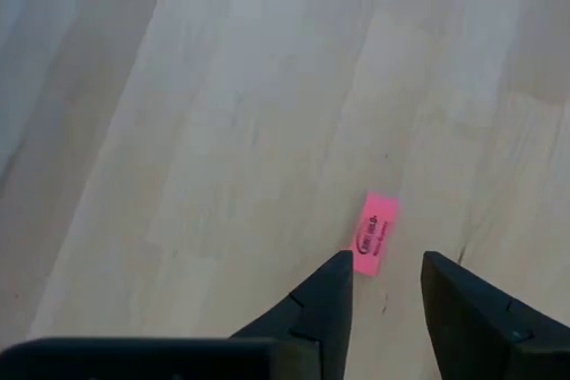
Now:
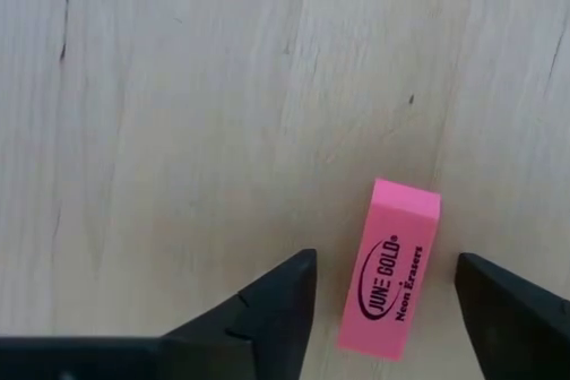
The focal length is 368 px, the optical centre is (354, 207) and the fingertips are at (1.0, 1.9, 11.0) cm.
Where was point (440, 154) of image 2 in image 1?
[399, 181]
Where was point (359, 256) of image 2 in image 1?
[358, 224]
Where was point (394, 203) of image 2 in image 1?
[376, 202]
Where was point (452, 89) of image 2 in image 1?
[404, 153]
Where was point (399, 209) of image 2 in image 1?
[378, 204]
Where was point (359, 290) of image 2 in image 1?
[357, 240]
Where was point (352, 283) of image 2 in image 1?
[354, 237]
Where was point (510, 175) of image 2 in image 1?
[429, 193]
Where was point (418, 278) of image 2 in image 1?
[385, 236]
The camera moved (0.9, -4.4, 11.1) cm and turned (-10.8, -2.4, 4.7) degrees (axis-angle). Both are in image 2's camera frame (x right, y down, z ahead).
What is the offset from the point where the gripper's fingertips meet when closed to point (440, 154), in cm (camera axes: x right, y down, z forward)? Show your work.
In image 1: (399, 181)
Lens distortion: small
Corrected for the turn = (399, 181) rotated by (10.8, 2.4, -4.7) degrees = (411, 105)
Disparity in y = 105 − 154 = -49 px
Pixels from centre = 105 − 207 = -102 px
Depth = (focal length × move down − pixels from centre × move ahead) / disparity = (368 × (-4.4) − (-102) × 11.1) / (-49) = (-1619.2 − (-1132.2)) / (-49) = -487 / (-49) = 9.9 cm
Right of the camera = (x − centre x) × depth / focal length = (440 − 354) × 9.9 / 368 = 2.3 cm
Down from the camera = (y − centre y) × depth / focal length = (154 − 207) × 9.9 / 368 = -1.4 cm
Offset = (right, down, depth) − fingertips = (2.3, -1.4, 9.9) − (1.0, 1.9, 11.0) = (1.3, -3.3, -1.1) cm
Between the fingers? no
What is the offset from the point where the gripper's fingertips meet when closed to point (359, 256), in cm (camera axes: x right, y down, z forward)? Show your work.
In image 1: (358, 224)
Lens distortion: small
Corrected for the turn = (358, 224) rotated by (10.8, 2.4, -4.7) degrees = (372, 153)
Disparity in y = 153 − 256 = -103 px
Pixels from centre = 153 − 207 = -54 px
Depth = (focal length × move down − pixels from centre × move ahead) / disparity = (368 × (-4.4) − (-54) × 11.1) / (-103) = (-1619.2 − (-599.4)) / (-103) = -1019.8 / (-103) = 9.9 cm
Right of the camera = (x − centre x) × depth / focal length = (359 − 354) × 9.9 / 368 = 0.1 cm
Down from the camera = (y − centre y) × depth / focal length = (256 − 207) × 9.9 / 368 = 1.3 cm
Offset = (right, down, depth) − fingertips = (0.1, 1.3, 9.9) − (1.0, 1.9, 11.0) = (-0.9, -0.6, -1.1) cm
Between the fingers? yes
